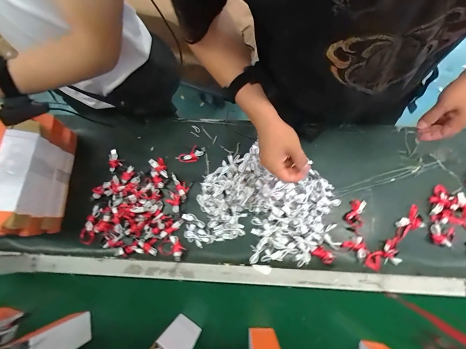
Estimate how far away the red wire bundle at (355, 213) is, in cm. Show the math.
Opposite edges: (357, 199), (351, 227)
True size: about 7.6 cm
Size in pixels = sqrt((357 - 351)^2 + (227 - 199)^2) = 29 px
Focal length: about 240 px
Distance from the camera = focal length * true size / size in pixels = 240 * 7.6 / 29 = 62.9 cm
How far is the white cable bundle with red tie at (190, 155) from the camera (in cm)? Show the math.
Opposite edges: (180, 162), (203, 148)
True size: about 7.7 cm
Size in pixels = sqrt((203 - 180)^2 + (162 - 148)^2) = 27 px
Distance from the camera = focal length * true size / size in pixels = 240 * 7.7 / 27 = 68.4 cm
